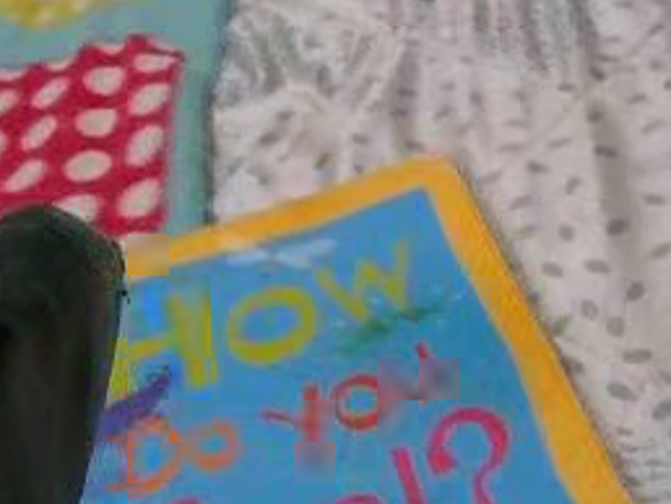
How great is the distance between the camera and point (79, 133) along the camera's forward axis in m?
0.472

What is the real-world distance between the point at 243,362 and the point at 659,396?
0.132 meters

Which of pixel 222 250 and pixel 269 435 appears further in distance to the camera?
pixel 222 250

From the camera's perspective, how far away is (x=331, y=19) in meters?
0.496

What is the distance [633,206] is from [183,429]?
168 millimetres

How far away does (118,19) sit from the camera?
0.537 m

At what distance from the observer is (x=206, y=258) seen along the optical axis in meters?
0.388

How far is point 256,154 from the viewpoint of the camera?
1.437ft

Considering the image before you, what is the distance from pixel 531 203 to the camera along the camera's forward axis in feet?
1.222

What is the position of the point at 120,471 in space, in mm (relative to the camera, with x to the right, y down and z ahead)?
(-65, 67, 325)

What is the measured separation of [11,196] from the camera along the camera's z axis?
451 millimetres

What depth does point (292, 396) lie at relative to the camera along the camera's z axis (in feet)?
1.087

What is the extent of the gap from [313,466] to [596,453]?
0.082m

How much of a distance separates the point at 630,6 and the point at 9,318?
0.408m

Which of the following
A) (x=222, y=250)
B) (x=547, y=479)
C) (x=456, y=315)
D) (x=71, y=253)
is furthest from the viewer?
(x=222, y=250)

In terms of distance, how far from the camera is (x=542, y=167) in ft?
1.260

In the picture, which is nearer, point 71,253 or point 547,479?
point 71,253

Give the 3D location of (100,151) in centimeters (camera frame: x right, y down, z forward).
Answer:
(-10.2, -4.3, 45.9)

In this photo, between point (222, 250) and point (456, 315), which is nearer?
point (456, 315)

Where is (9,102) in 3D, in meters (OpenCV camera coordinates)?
(-0.155, -0.071, 0.503)

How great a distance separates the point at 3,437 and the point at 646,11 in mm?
408

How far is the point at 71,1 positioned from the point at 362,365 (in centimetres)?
32.2

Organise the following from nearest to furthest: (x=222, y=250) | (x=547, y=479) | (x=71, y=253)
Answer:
(x=71, y=253), (x=547, y=479), (x=222, y=250)
